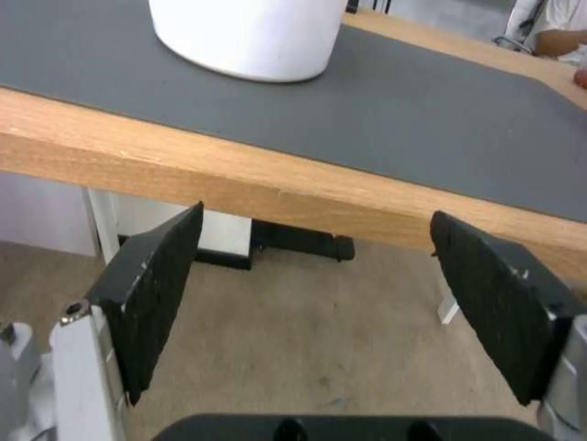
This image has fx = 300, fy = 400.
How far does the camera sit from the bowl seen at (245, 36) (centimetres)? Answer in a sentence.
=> From the lens, the bowl seen at (245, 36) is about 25.0 cm away.
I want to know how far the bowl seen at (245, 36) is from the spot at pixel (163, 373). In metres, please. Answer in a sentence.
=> The vector from the bowl seen at (245, 36) to the spot at pixel (163, 373) has a length of 0.831 m.
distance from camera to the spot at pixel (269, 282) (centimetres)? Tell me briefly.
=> The spot at pixel (269, 282) sits 114.3 cm from the camera.
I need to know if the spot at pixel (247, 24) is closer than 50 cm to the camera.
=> Yes.
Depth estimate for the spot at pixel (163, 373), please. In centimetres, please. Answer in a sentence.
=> The camera is separated from the spot at pixel (163, 373) by 86.5 cm.
